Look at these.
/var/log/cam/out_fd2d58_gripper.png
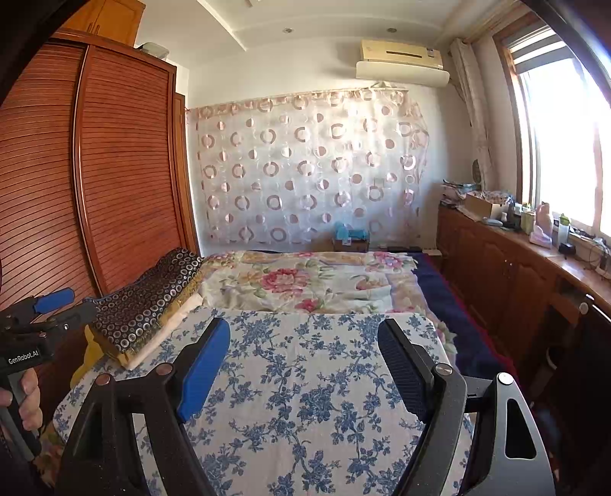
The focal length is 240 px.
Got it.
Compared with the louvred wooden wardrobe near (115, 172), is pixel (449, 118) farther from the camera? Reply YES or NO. YES
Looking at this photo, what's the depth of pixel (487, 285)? approximately 1.30 m
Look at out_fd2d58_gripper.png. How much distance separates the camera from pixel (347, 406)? approximately 0.27 m
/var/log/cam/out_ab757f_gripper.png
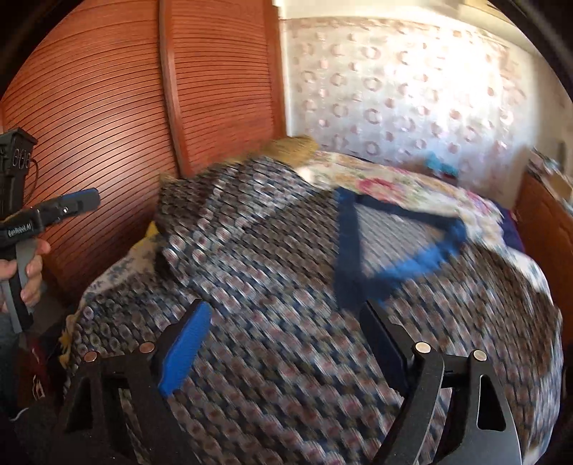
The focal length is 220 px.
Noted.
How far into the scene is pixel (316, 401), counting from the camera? approximately 0.17 m
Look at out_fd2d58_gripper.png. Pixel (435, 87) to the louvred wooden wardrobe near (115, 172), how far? approximately 2.59 m
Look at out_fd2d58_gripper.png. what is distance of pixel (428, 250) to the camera approximately 2.13 m
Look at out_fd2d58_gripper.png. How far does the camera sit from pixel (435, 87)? approximately 1.59 m
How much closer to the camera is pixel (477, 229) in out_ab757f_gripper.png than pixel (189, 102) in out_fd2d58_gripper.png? 1.05 m
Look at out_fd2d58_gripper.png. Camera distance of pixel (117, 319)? approximately 0.33 m
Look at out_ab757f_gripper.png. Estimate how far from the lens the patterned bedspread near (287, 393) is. approximately 0.18 m
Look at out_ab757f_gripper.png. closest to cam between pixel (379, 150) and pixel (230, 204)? pixel (230, 204)
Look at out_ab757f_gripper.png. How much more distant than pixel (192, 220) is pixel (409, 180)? approximately 0.85 m
